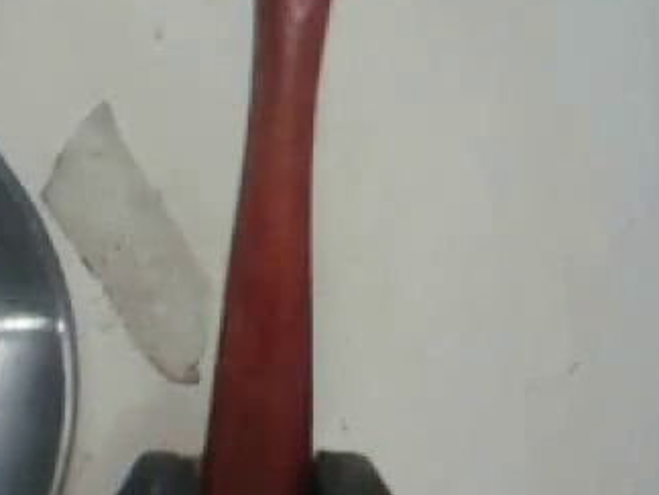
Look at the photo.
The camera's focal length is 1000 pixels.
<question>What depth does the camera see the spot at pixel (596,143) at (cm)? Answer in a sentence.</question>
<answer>The range from the camera to the spot at pixel (596,143) is 43.2 centimetres.</answer>
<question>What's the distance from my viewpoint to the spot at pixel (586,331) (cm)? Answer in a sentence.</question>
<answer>The spot at pixel (586,331) lies at roughly 46.1 centimetres from the camera.</answer>
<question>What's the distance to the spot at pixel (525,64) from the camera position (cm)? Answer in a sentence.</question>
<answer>From the viewpoint of this photo, the spot at pixel (525,64) is 38.7 centimetres away.</answer>
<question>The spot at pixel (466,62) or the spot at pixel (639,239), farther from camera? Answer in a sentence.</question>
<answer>Of the spot at pixel (466,62) and the spot at pixel (639,239), the more remote from the camera is the spot at pixel (639,239).</answer>
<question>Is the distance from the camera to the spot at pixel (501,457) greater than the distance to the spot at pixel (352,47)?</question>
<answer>Yes</answer>
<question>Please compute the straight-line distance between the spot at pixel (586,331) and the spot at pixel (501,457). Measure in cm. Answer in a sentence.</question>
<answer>The estimated distance from the spot at pixel (501,457) to the spot at pixel (586,331) is 7.1 centimetres.</answer>
